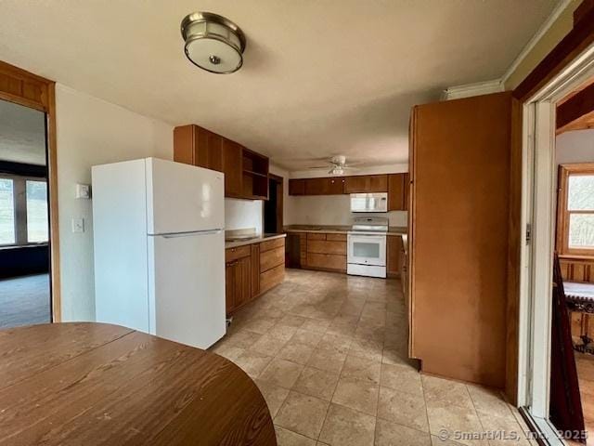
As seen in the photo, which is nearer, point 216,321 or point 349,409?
point 349,409

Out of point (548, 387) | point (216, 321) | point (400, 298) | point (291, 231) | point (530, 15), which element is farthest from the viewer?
point (291, 231)

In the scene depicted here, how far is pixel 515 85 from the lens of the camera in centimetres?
156

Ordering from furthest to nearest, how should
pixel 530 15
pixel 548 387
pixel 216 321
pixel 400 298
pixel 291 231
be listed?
pixel 291 231 → pixel 400 298 → pixel 216 321 → pixel 548 387 → pixel 530 15

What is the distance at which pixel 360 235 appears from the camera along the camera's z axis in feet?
15.2

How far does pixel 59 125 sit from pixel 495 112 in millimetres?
3067

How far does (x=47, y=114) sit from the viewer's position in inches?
70.6

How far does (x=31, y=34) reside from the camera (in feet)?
4.33

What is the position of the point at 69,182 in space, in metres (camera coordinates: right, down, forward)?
(-1.78, -0.32, 1.91)

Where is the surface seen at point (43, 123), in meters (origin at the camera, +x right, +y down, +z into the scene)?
(-1.88, -0.74, 1.82)

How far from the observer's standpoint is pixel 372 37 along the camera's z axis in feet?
4.36

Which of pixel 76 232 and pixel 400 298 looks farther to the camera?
pixel 400 298

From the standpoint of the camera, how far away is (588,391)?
69.5 inches

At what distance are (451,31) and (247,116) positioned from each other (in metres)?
1.75

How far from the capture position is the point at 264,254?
3691mm

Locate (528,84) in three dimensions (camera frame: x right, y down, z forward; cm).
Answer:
(123, -74, 130)

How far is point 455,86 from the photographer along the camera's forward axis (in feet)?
6.07

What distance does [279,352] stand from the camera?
2123 mm

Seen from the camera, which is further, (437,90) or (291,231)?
(291,231)

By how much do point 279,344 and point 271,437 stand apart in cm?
183

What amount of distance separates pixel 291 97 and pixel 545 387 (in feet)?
8.40

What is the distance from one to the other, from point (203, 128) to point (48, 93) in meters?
1.25

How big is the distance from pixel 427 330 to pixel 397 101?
6.08ft
